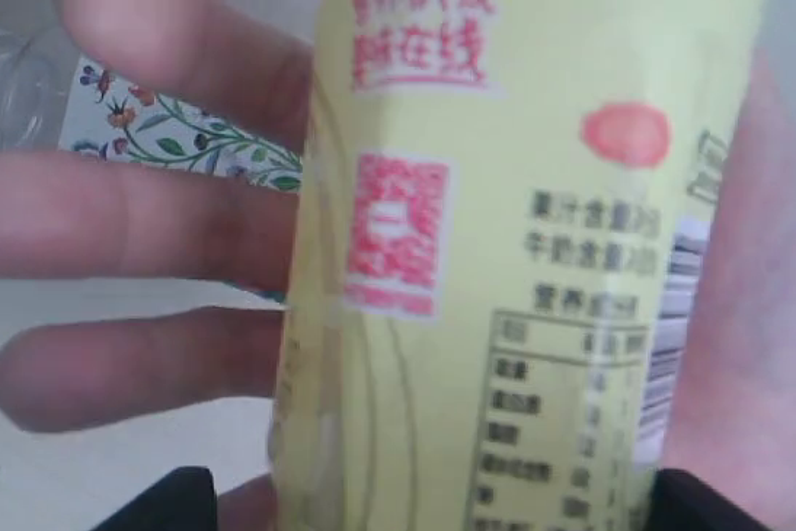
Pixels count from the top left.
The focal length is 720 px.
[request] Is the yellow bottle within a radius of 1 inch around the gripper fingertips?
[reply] No
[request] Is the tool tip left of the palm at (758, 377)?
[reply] Yes
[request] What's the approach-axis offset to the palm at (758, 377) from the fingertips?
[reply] Approximately 0.8 inches
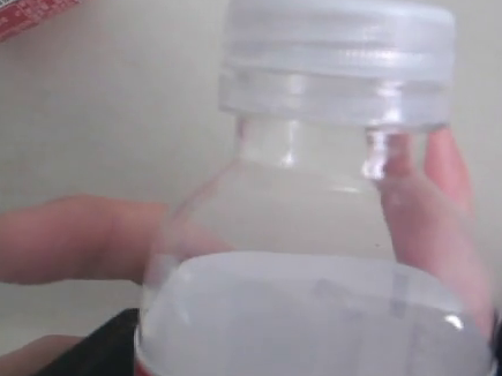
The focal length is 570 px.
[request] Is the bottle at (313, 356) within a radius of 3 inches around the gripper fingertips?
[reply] Yes
